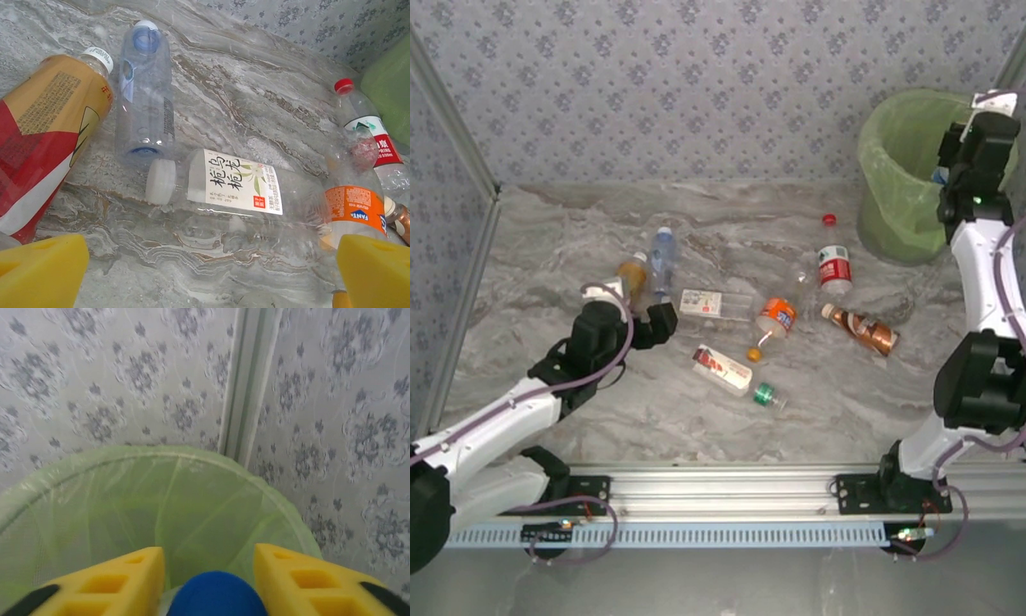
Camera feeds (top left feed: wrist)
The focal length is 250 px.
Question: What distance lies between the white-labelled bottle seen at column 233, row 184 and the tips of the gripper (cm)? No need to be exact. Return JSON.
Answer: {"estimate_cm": 14}

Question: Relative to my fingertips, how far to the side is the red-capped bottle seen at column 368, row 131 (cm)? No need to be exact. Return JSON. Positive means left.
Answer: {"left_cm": -26}

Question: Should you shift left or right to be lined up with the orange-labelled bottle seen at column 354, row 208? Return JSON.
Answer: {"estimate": "right"}

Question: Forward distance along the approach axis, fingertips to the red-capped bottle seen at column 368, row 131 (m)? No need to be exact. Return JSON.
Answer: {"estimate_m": 0.32}

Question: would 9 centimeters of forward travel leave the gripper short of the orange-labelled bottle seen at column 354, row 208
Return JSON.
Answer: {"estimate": true}

